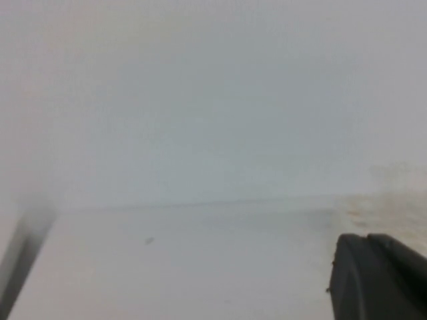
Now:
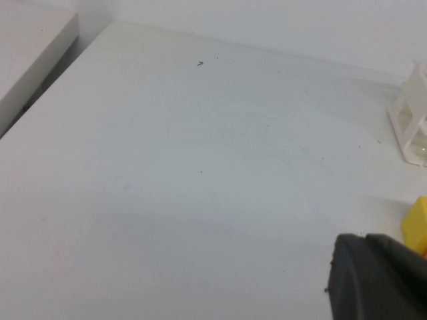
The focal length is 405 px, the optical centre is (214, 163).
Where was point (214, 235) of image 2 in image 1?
out of view
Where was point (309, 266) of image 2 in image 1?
out of view
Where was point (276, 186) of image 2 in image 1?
out of view
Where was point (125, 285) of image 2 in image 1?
out of view
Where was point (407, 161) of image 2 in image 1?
hidden
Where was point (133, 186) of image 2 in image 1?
out of view
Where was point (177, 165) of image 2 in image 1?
out of view
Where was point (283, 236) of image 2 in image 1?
out of view
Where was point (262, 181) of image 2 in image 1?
out of view
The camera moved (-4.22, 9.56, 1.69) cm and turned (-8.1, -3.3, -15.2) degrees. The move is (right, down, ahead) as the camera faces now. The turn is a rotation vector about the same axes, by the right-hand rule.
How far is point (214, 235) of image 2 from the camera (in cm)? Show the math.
Same point in image 1: out of view, so can't triangulate
Depth by eye ≈ 29.2 cm
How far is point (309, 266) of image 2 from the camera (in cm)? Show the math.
Same point in image 1: out of view, so can't triangulate
Depth by eye ≈ 27.8 cm
